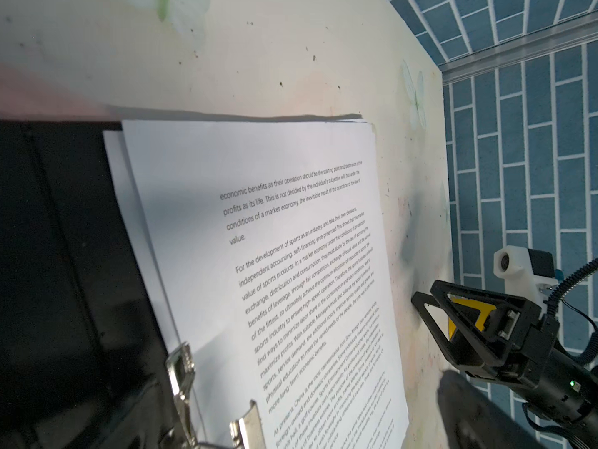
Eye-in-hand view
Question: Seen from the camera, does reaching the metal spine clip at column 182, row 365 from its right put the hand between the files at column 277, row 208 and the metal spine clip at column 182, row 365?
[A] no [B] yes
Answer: B

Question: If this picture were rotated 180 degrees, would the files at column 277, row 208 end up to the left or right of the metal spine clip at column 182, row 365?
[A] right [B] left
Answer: B

